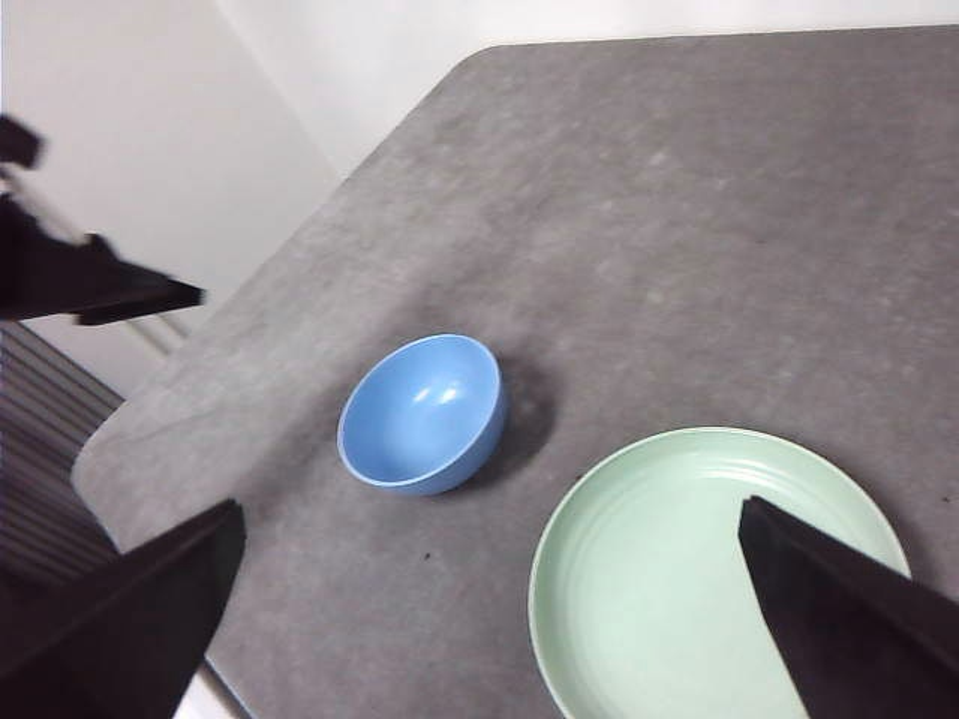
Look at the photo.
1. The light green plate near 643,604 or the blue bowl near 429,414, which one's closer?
The light green plate.
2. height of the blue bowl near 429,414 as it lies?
5.8 cm.
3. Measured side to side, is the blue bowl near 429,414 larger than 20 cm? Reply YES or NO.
NO.
